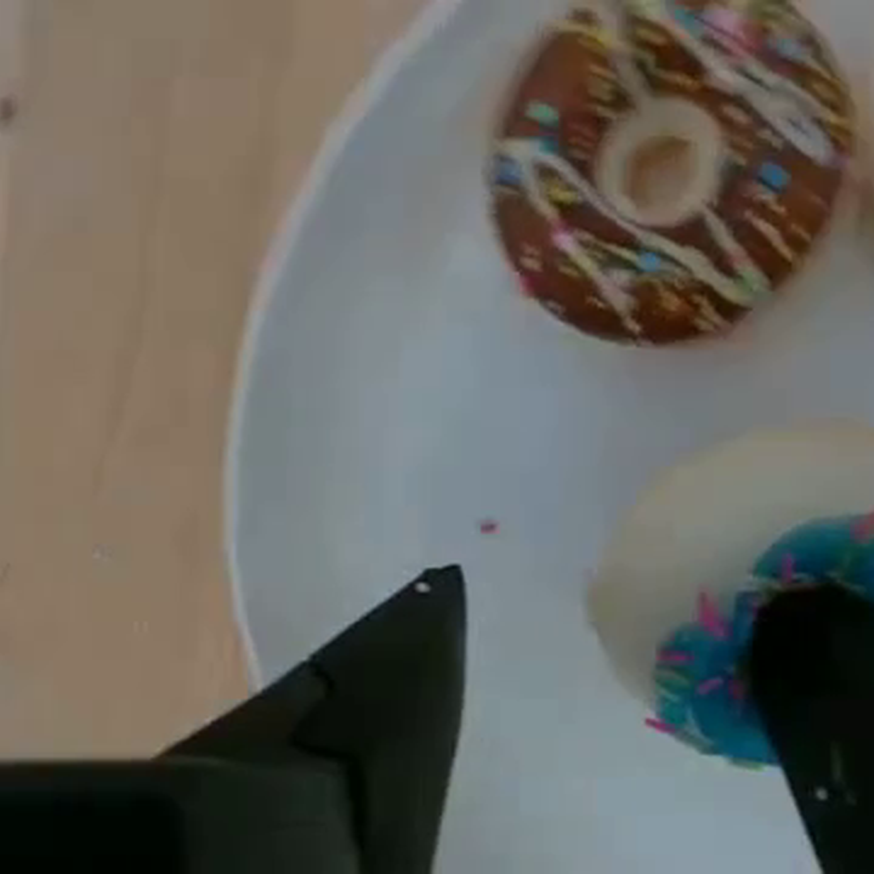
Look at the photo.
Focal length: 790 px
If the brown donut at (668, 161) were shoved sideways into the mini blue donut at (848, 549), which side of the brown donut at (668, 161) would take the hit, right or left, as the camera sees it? right
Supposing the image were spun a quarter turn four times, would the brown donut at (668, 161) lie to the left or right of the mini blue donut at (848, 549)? left
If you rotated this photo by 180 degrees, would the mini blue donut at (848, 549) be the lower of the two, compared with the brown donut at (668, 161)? no
